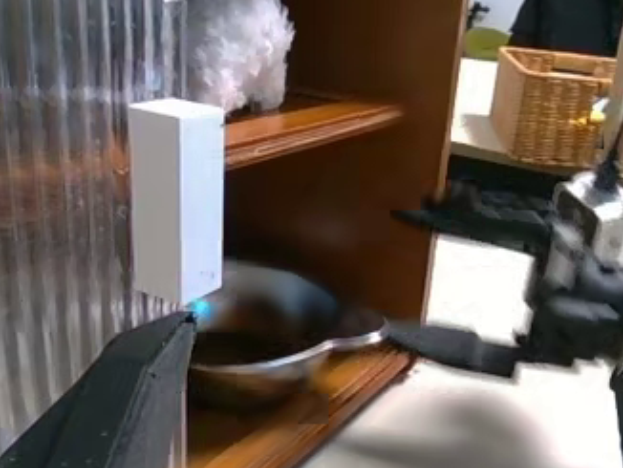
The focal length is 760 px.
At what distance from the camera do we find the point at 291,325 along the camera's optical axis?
1.581ft

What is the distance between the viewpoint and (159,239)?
238mm

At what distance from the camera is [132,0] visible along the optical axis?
0.743ft

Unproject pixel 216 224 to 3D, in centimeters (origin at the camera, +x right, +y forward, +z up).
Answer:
(-3.0, 24.7, 0.3)

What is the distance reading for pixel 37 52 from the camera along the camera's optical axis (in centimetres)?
20.3

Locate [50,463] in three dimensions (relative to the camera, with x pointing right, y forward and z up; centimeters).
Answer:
(-2.5, 7.3, -2.2)

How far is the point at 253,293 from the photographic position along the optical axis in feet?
1.616

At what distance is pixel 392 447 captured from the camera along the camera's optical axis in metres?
0.414

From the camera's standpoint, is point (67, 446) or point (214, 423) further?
point (214, 423)

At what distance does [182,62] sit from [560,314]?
201mm

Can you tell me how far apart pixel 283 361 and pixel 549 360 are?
13.0 cm

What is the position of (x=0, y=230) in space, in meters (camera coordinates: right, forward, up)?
(-0.082, 0.205, 0.001)

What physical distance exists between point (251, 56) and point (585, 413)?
296mm

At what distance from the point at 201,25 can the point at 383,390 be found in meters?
0.251

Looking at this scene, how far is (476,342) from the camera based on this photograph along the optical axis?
1.231ft

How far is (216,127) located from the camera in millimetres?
236

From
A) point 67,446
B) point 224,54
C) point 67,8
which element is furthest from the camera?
point 224,54

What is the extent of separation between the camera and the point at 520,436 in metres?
0.426

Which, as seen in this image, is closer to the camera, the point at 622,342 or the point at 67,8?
the point at 67,8

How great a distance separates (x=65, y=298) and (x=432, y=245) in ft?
0.868

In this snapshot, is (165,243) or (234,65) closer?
(165,243)

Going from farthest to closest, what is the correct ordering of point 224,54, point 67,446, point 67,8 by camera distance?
point 224,54
point 67,8
point 67,446
